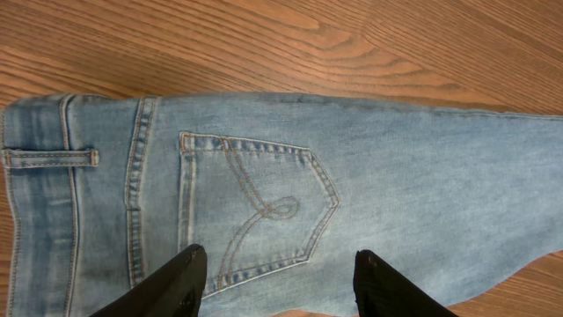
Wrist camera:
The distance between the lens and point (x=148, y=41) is 250 millimeters.
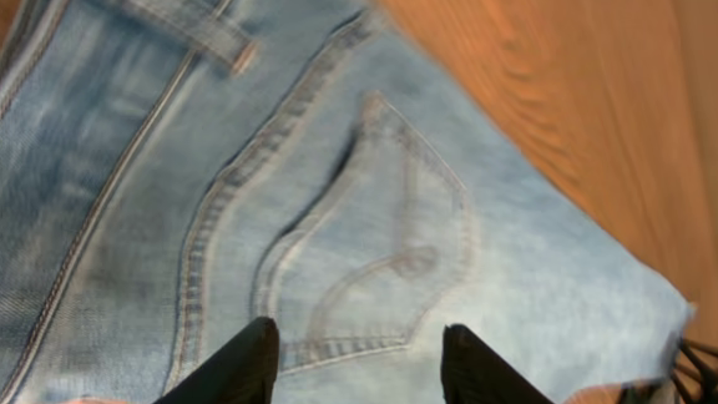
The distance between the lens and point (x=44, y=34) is 107 millimeters.
